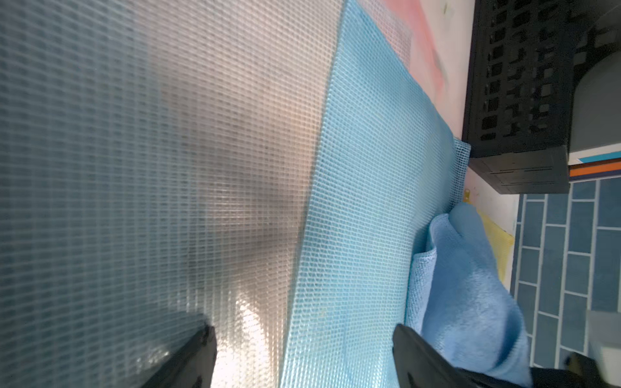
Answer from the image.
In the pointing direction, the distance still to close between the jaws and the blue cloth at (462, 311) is 0.057 metres.
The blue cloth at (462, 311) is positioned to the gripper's right.
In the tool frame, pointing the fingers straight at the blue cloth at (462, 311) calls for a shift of 0.127 metres right and 0.063 metres down.
